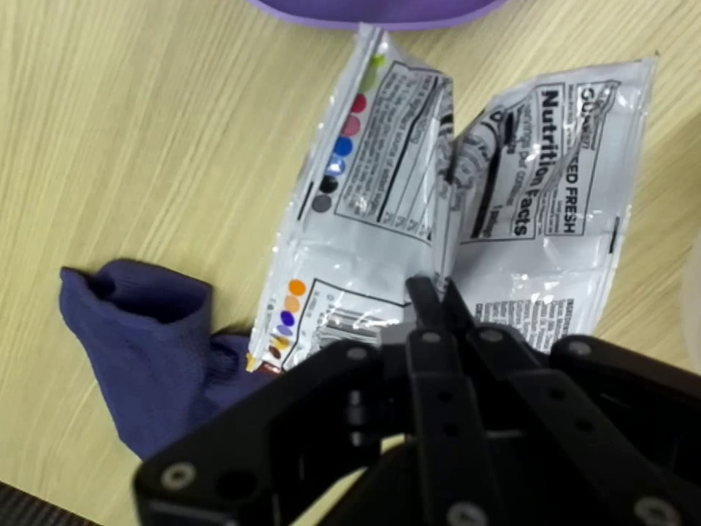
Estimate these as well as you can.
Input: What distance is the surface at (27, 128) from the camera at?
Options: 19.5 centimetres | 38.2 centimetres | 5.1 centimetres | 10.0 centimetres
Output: 38.2 centimetres
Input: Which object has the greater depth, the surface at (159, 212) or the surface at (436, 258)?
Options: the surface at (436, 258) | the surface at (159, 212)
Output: the surface at (159, 212)
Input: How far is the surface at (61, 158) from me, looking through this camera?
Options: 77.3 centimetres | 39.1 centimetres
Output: 39.1 centimetres
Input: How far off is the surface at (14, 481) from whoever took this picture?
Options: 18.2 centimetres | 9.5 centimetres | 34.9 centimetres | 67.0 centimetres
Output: 67.0 centimetres
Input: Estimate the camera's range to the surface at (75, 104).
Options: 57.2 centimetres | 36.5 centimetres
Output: 36.5 centimetres
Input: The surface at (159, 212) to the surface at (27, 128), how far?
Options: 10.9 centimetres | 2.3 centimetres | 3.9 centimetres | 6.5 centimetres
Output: 10.9 centimetres
